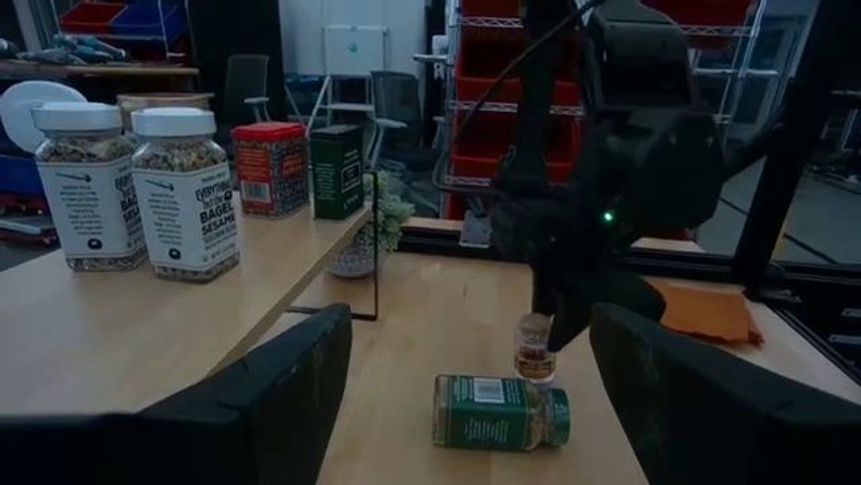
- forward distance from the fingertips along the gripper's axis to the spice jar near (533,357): 0.233 m
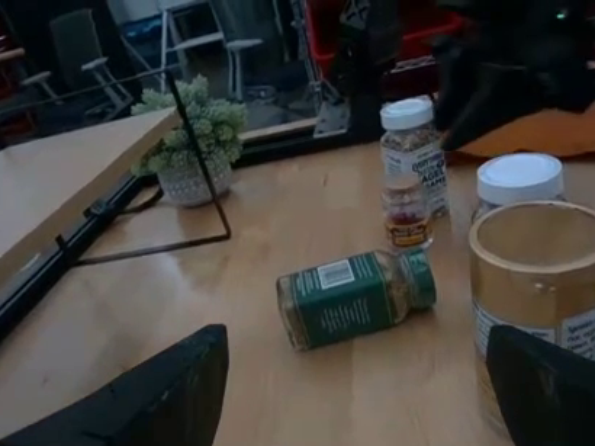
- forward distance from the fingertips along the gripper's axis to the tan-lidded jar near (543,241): 0.110 m
